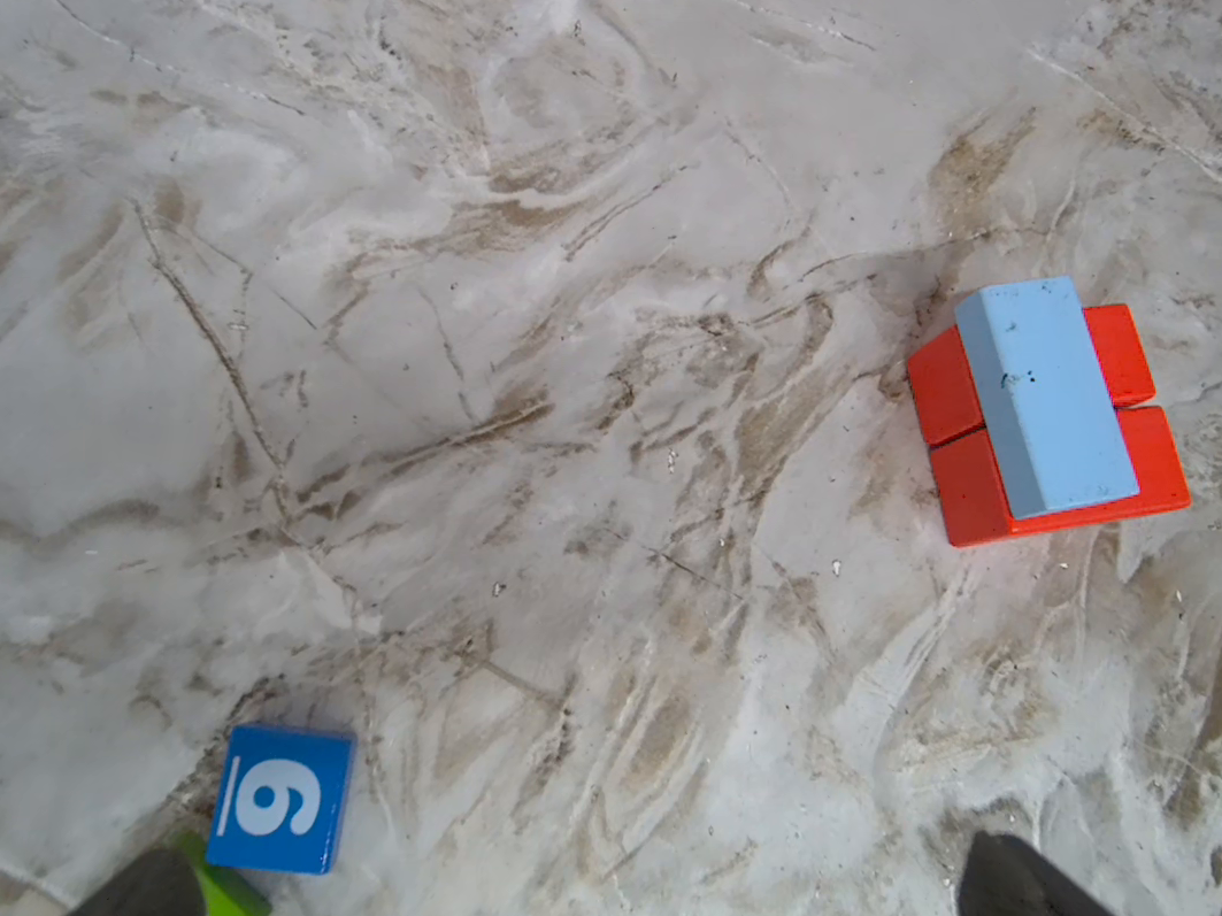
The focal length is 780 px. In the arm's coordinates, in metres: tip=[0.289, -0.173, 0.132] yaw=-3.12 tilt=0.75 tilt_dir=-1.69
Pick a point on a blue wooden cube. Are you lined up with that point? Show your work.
Blue wooden cube: at (279, 799)
Spot straight below the gripper: (521, 780)
Gap right in the picture ≈ -0.060 m
Gap up in the picture ≈ -0.002 m
Picture right, in the arm's axes = (cos(yaw), sin(yaw)) = (cos(-3.12), sin(-3.12)) = (-1.000, -0.022)
Picture up, in the arm's axes = (-sin(yaw), cos(yaw)) = (0.022, -1.000)
Move = gap right × picture right + gap up × picture up = -0.060 × (-1.000, -0.022) + (-0.002) × (0.022, -1.000) = (0.060, 0.003) m
Goal = tip + move = (0.289, -0.173) + (0.060, 0.003) = (0.349, -0.170) m
Length of the move = √(0.060² + 0.003²) = 0.060 m
Lined up (within 0.02 m)? 0.060 ≥ 0.02, so no
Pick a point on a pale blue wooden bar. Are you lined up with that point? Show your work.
Pale blue wooden bar: at (1046, 394)
Spot straight below the gripper: (521, 780)
Gap right in the picture ≈ 0.140 m
Gap up in the picture ≈ 0.094 m
Picture right, in the arm's axes = (cos(yaw), sin(yaw)) = (cos(-3.12), sin(-3.12)) = (-1.000, -0.022)
Picture up, in the arm's axes = (-sin(yaw), cos(yaw)) = (0.022, -1.000)
Move = gap right × picture right + gap up × picture up = 0.140 × (-1.000, -0.022) + 0.094 × (0.022, -1.000) = (-0.138, -0.097) m
Goal = tip + move = (0.289, -0.173) + (-0.138, -0.097) = (0.151, -0.270) m
Length of the move = √((-0.138)² + (-0.097)²) = 0.169 m
Lined up (within 0.02 m)? 0.169 ≥ 0.02, so no
